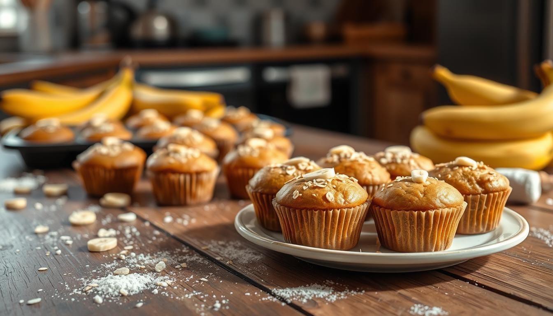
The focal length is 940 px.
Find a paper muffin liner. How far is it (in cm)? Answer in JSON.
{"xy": [322, 226], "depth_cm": 69.6}
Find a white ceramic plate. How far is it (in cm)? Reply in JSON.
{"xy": [389, 257], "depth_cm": 65.6}
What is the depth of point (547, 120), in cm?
92.9
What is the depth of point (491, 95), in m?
1.009
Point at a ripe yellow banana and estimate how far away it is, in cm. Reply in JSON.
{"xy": [479, 89], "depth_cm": 101.8}
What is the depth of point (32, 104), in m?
1.200
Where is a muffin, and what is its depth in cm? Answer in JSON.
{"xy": [322, 210], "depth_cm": 69.9}
